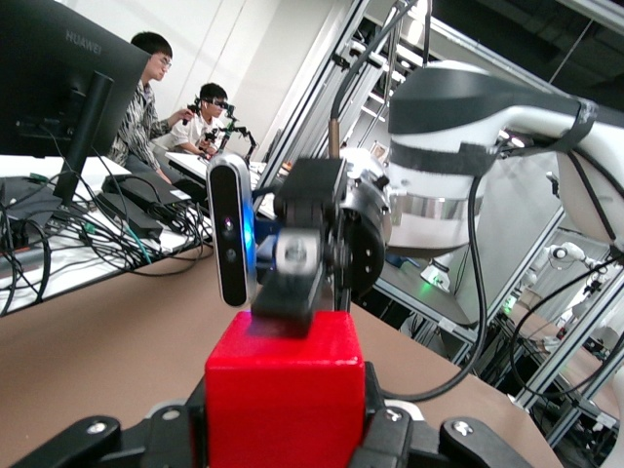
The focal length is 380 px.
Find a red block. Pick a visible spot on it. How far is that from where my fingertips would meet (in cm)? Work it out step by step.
Where the fingertips would meet: at (291, 381), depth: about 16.4 cm
Red block: at (285, 395), depth: about 11.2 cm
Forward = object depth - fingertip depth = 11.2 - 16.4 = -5.2 cm
Right of the fingertips: about 0.2 cm
Down from the fingertips: about -1.6 cm
Total distance = sqrt(forward^2 + right^2 + down^2) = sqrt((-5.2)^2 + 0.2^2 + (-1.6)^2) = 5.4 cm
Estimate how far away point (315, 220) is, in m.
0.157
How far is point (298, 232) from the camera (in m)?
0.154
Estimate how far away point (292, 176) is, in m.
0.180
